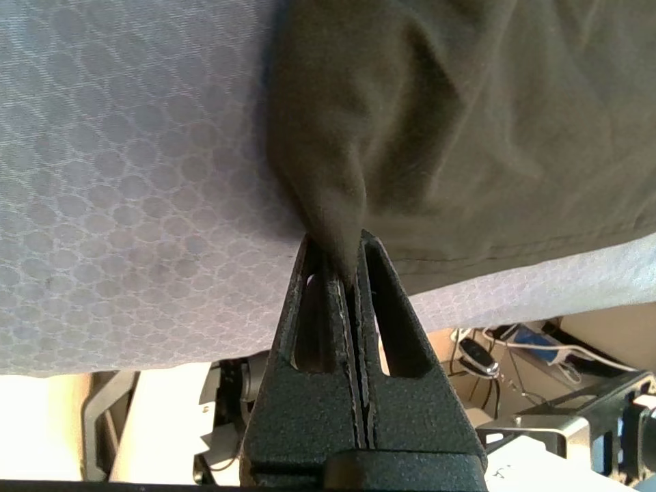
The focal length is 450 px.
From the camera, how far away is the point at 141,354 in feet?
0.488

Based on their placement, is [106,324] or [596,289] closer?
[106,324]

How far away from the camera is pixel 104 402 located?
0.510 meters

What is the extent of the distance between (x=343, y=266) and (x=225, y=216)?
37mm

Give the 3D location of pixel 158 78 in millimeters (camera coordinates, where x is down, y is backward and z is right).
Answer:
(-37, -97, -38)

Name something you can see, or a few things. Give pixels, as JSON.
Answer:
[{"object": "garment", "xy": [512, 123]}]

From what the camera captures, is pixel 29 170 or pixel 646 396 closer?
pixel 29 170

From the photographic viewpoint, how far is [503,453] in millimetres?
433

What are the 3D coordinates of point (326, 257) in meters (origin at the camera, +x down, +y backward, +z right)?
(0.003, -0.112, -0.001)

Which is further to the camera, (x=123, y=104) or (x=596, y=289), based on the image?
(x=596, y=289)

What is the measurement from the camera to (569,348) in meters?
1.371

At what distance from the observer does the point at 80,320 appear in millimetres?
127

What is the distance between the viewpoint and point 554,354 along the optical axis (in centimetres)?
139.4

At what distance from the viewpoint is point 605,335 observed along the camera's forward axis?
1.304m

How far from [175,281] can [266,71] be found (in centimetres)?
6.5

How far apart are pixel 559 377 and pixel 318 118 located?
148.0cm

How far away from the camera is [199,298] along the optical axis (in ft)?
0.449
